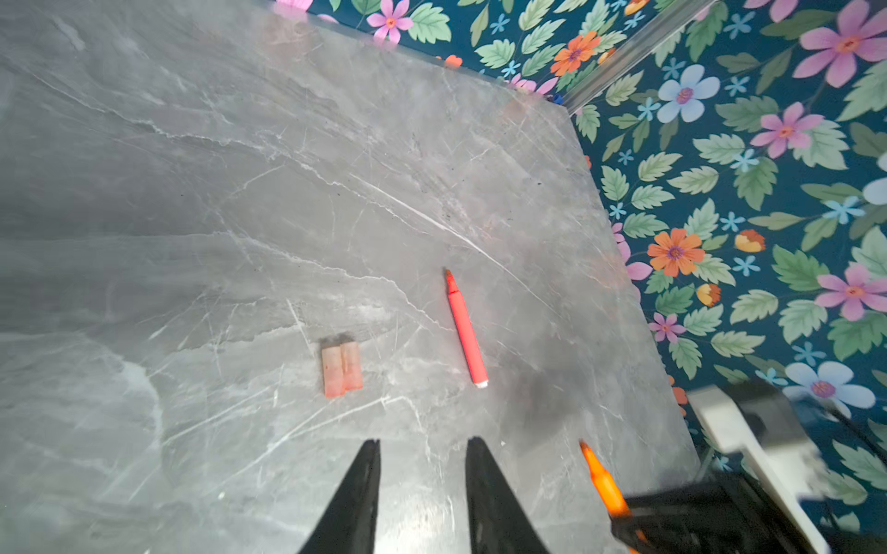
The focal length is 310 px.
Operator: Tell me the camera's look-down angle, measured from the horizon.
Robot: 49°.
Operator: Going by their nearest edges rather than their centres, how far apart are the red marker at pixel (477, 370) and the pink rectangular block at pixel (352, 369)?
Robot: 0.116 metres.
